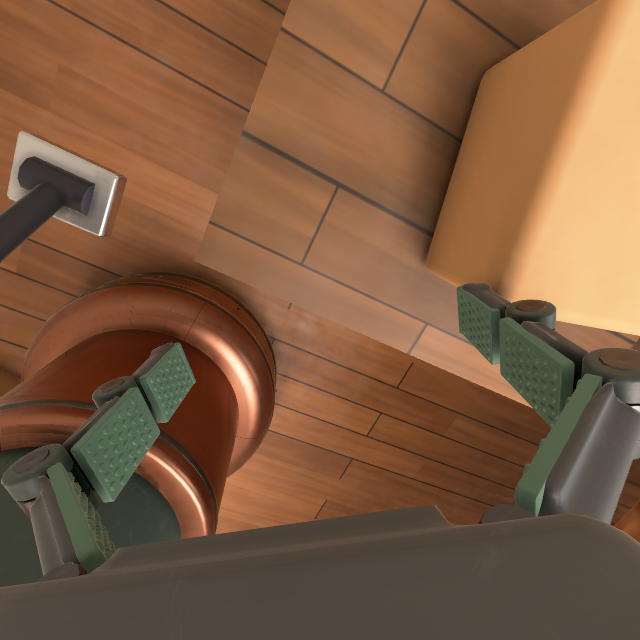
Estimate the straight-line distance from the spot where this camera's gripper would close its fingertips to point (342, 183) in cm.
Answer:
11.8

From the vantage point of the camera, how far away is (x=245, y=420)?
724 mm

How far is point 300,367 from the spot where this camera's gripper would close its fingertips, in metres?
0.76

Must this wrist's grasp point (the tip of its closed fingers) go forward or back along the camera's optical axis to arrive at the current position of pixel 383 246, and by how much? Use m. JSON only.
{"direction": "forward", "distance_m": 0.076}

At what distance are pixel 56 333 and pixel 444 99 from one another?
0.72m

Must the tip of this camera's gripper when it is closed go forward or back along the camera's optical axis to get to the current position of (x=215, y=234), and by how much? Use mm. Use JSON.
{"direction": "forward", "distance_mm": 63}

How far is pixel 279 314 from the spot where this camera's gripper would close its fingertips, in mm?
695

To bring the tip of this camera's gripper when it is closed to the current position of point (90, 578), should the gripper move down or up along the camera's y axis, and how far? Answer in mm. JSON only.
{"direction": "down", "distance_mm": 27}

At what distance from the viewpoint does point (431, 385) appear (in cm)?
97.0

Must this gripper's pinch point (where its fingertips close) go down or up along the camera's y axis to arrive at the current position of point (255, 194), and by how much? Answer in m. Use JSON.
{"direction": "up", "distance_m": 0.093}

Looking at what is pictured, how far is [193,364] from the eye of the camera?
23.95 inches

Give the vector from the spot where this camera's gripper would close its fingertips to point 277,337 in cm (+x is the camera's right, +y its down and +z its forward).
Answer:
(-10.9, 3.7, 70.9)

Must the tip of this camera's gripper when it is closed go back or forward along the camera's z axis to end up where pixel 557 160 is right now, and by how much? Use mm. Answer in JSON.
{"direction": "back", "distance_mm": 29}

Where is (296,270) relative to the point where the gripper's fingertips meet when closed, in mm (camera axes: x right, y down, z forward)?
(-16, -45, 77)

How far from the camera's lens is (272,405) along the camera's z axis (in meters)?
0.77

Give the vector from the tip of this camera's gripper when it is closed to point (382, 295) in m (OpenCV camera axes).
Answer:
(0.049, -0.027, 0.089)

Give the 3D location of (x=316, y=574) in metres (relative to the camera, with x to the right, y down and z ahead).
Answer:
(0.000, 0.029, 0.039)

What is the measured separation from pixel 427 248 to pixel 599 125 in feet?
0.40

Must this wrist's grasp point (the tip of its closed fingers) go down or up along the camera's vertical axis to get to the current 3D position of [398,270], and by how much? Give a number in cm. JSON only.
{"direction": "up", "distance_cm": 4.5}

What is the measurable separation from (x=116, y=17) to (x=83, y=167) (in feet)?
2.19
